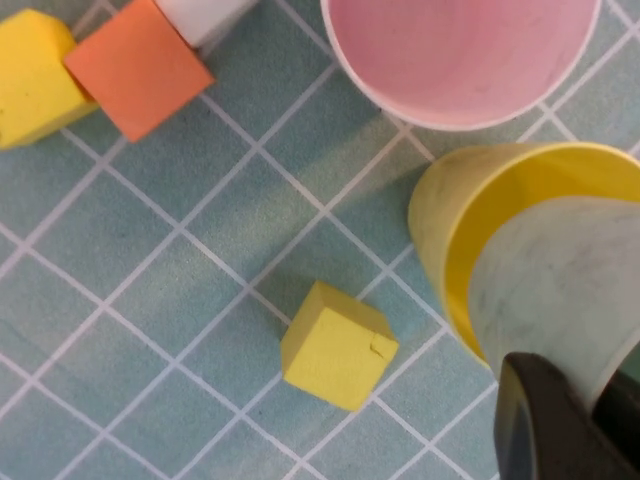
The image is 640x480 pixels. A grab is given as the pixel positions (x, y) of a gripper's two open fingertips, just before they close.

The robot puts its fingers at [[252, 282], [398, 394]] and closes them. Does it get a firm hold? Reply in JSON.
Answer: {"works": true}

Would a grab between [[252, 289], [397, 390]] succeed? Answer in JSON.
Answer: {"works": true}

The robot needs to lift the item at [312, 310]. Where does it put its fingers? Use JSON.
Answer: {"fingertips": [[291, 248], [368, 412]]}

